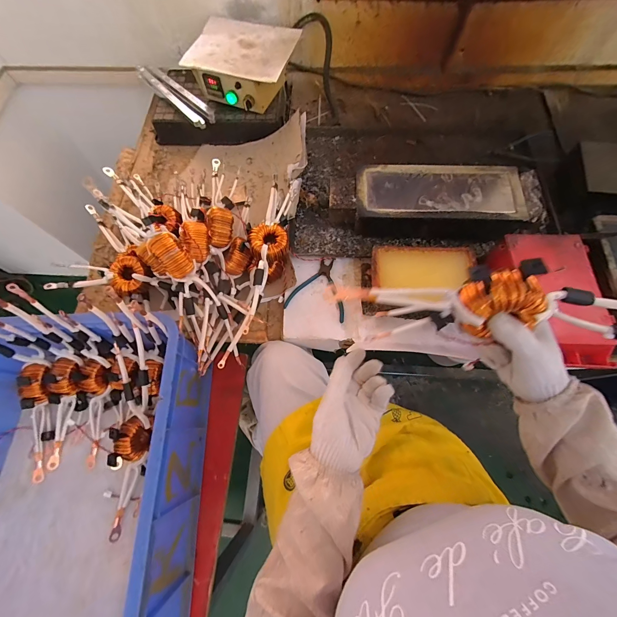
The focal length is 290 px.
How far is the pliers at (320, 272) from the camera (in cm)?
62.7
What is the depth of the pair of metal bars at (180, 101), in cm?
77.9
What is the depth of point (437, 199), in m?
0.599
